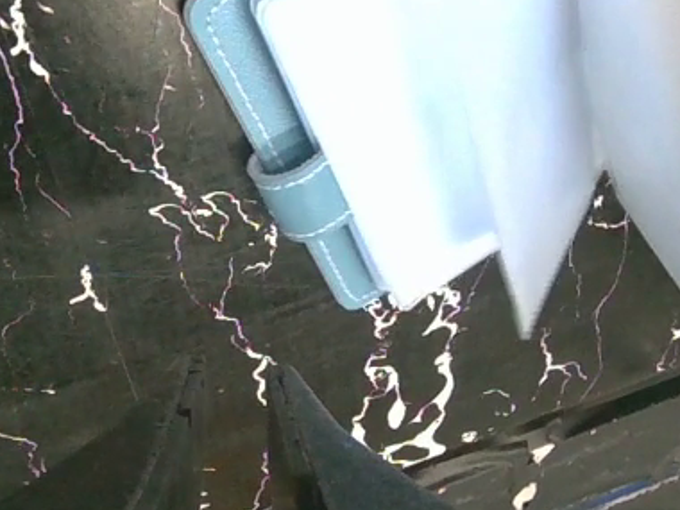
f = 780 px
The holder at pixel (226, 17) lies at roughly 157 millimeters from the camera.
The depth of pixel (58, 294) is 186 millimeters.
In the comparison between pixel (99, 144) and pixel (297, 271), the closer to the camera is pixel (99, 144).
From where the picture was taken, pixel (408, 8) is about 171 millimeters away.
From where the picture was taken, pixel (546, 453) is about 338 millimeters away.
The range from the camera to pixel (158, 312) is 202 millimeters.
